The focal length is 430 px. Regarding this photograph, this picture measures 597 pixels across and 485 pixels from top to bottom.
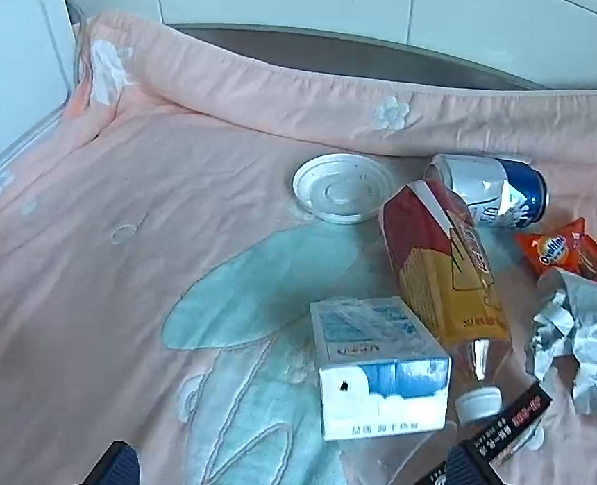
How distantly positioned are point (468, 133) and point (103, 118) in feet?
1.456

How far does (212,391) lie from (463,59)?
41.8cm

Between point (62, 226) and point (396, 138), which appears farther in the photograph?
point (396, 138)

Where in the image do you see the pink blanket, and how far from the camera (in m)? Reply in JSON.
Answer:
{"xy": [81, 302], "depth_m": 0.328}

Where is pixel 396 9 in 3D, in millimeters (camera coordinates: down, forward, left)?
(-262, 413, -106)

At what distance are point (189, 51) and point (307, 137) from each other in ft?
0.631

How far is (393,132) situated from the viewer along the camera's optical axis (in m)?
0.450

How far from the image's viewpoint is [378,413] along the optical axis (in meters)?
0.191

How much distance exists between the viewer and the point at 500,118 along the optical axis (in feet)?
1.295

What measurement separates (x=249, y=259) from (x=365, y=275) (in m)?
0.098

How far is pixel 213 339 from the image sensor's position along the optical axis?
305 mm

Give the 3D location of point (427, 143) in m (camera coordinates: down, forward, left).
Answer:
(-0.107, 0.424, -0.133)

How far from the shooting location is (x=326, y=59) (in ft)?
1.538

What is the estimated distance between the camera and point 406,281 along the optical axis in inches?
11.43

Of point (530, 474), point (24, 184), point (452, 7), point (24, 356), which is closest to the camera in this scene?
point (530, 474)

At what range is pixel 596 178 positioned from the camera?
362 millimetres

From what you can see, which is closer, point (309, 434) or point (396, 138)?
point (309, 434)

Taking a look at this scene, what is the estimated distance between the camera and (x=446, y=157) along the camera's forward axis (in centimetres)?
36.5
